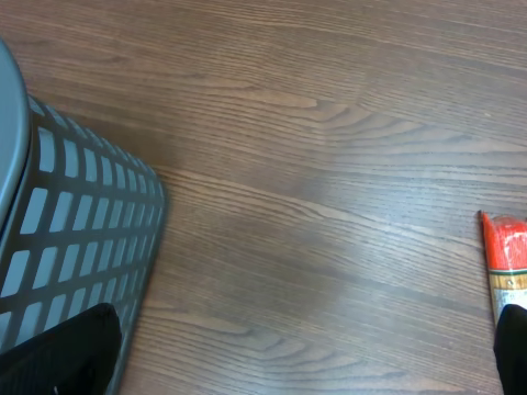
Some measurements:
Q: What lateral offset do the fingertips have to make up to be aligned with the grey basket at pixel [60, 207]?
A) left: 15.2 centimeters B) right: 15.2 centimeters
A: A)
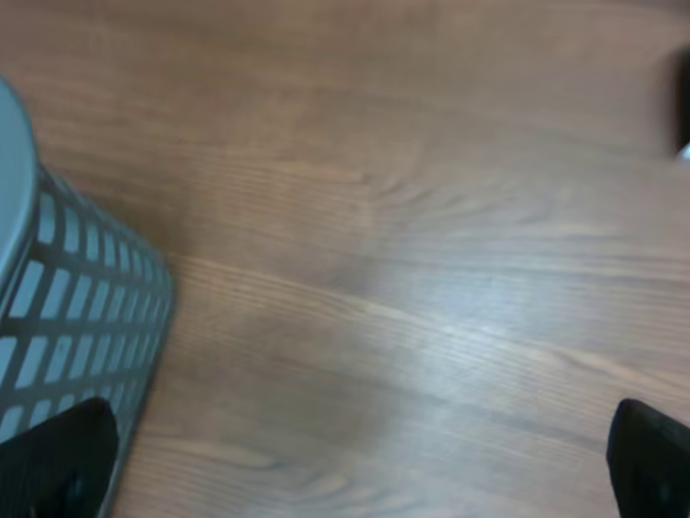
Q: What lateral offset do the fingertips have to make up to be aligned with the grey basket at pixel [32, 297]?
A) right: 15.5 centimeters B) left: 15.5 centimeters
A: B)
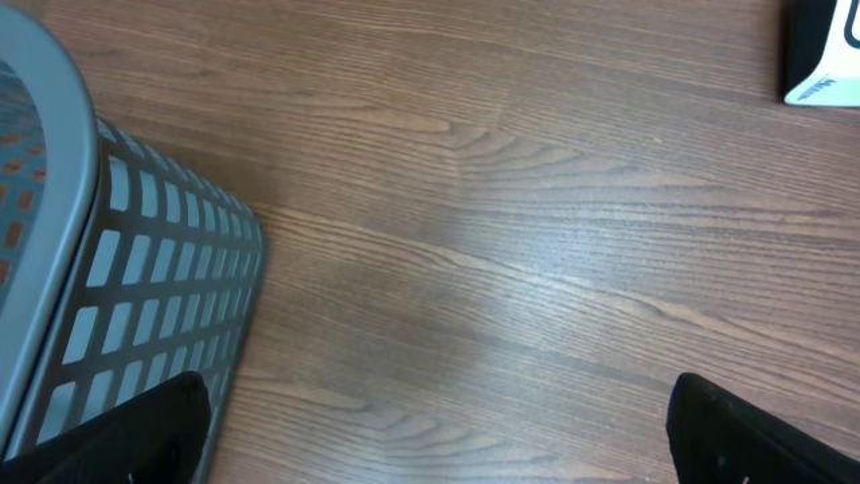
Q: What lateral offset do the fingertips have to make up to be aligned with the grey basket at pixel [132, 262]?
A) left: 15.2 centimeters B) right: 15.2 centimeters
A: A)
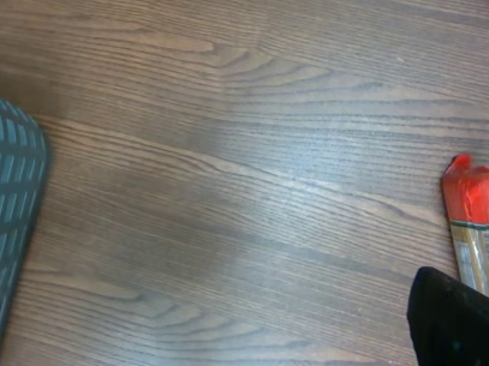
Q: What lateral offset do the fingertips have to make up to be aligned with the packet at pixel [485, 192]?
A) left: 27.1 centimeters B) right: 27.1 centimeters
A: B)
